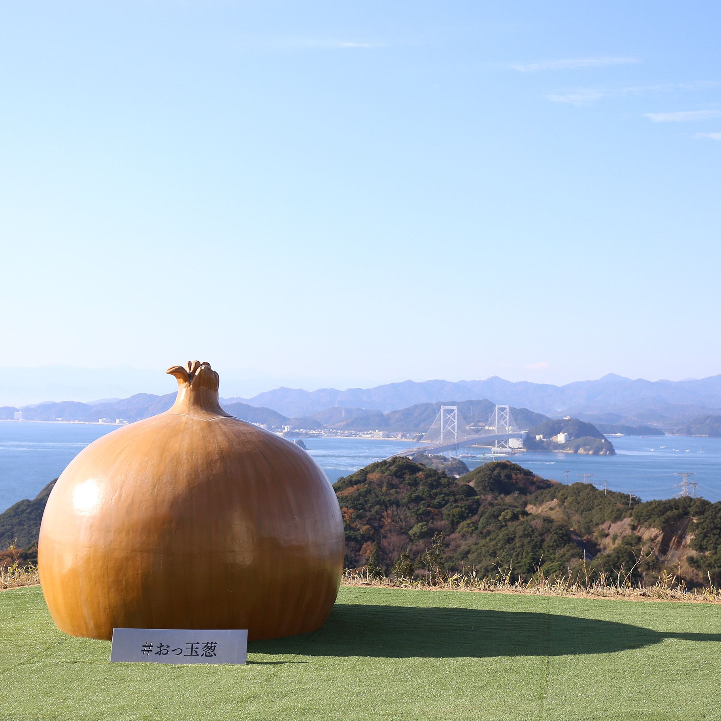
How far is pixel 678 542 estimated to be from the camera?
33.5m

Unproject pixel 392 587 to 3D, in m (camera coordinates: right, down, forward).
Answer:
(0.61, 4.27, 14.98)

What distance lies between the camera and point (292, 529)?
9.25m

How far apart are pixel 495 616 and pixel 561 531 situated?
24256 millimetres

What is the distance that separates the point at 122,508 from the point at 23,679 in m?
1.94

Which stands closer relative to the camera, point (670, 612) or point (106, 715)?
point (106, 715)

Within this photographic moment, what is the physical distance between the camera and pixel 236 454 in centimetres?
945

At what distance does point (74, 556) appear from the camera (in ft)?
29.9

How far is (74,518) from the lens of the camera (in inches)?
364

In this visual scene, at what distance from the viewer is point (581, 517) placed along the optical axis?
40938 mm

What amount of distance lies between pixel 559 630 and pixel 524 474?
41.9 metres

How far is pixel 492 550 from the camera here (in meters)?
33.7

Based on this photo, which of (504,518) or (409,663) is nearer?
(409,663)

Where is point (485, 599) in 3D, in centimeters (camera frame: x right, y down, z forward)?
(211, 404, 1352)

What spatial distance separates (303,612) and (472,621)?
9.74 feet

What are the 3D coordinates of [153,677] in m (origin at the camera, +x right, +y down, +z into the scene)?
(-2.08, 3.19, 8.02)

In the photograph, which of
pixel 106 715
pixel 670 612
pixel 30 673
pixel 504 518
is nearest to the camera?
pixel 106 715

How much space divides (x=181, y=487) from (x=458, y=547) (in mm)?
29202

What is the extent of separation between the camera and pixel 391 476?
44.2 metres

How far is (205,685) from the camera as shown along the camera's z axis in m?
7.76

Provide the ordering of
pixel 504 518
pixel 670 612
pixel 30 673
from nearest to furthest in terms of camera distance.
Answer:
pixel 30 673, pixel 670 612, pixel 504 518

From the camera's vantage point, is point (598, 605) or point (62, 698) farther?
point (598, 605)

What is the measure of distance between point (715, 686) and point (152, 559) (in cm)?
609
